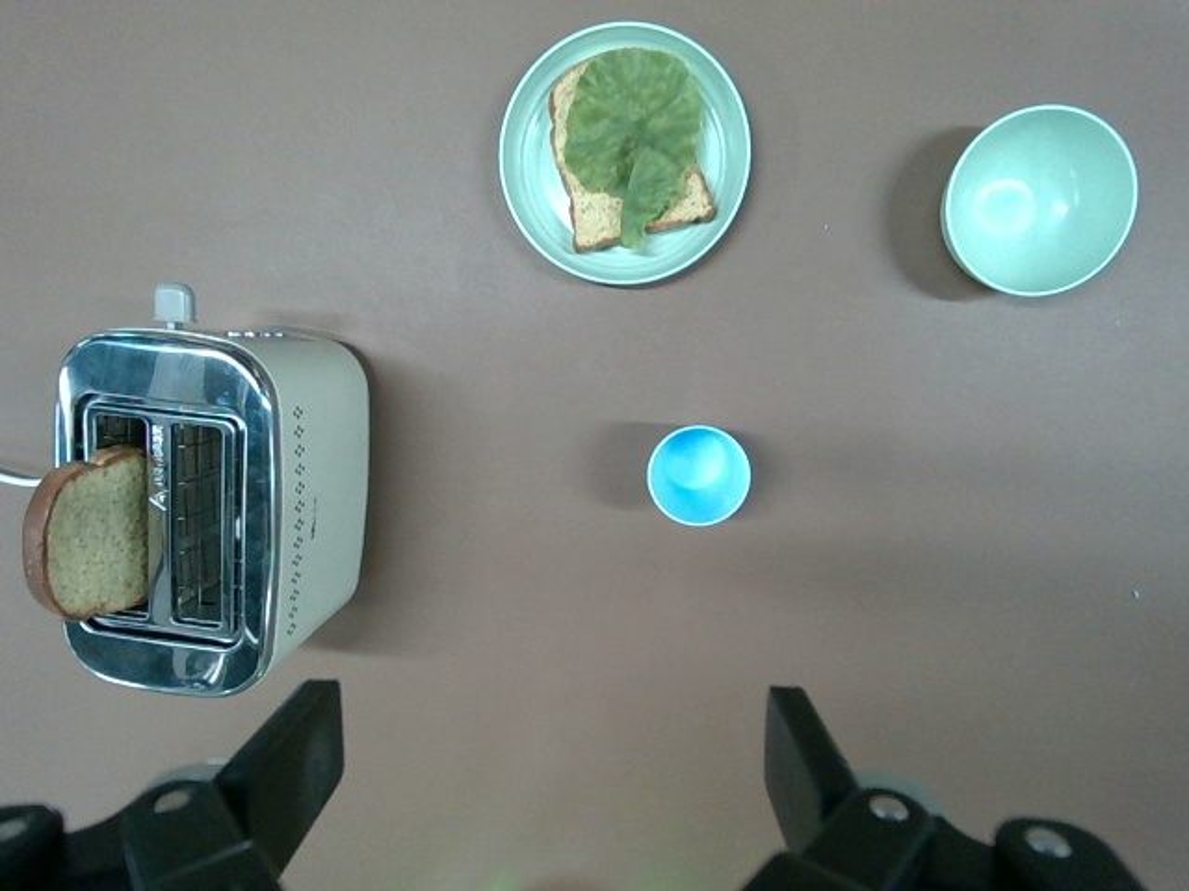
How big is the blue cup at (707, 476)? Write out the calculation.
Real size ≈ 8.6 cm
Opposite edges: (647, 476), (749, 476)
Size in the image = 749 − 647 = 102 px
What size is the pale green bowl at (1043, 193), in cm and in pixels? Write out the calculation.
Real size ≈ 13.2 cm
Opposite edges: (955, 166), (1126, 234)
Size in the image = √((1126 − 955)² + (234 − 166)²) = 184 px
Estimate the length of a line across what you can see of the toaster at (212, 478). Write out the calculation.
Real size ≈ 25.2 cm
Opposite edges: (212, 333), (212, 695)
Size in the image = 695 − 333 = 362 px
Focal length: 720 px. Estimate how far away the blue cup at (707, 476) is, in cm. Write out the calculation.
Depth = focal length × real size ÷ size in the image = 720 × 8.6 ÷ 102 = 60.7 cm
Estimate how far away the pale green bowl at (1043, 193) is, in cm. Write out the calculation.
Depth = focal length × real size ÷ size in the image = 720 × 13.2 ÷ 184 = 51.7 cm
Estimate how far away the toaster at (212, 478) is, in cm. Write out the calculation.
Depth = focal length × real size ÷ size in the image = 720 × 25.2 ÷ 362 = 50.1 cm
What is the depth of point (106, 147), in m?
0.616
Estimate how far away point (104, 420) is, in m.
0.475
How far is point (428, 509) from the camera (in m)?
0.650
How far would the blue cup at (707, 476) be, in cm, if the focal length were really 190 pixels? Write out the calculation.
Depth = focal length × real size ÷ size in the image = 190 × 8.6 ÷ 102 = 16.0 cm
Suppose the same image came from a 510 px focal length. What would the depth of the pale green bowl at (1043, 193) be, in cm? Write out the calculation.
Depth = focal length × real size ÷ size in the image = 510 × 13.2 ÷ 184 = 36.6 cm
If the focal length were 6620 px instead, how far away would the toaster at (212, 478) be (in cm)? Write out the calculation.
Depth = focal length × real size ÷ size in the image = 6620 × 25.2 ÷ 362 = 460.8 cm
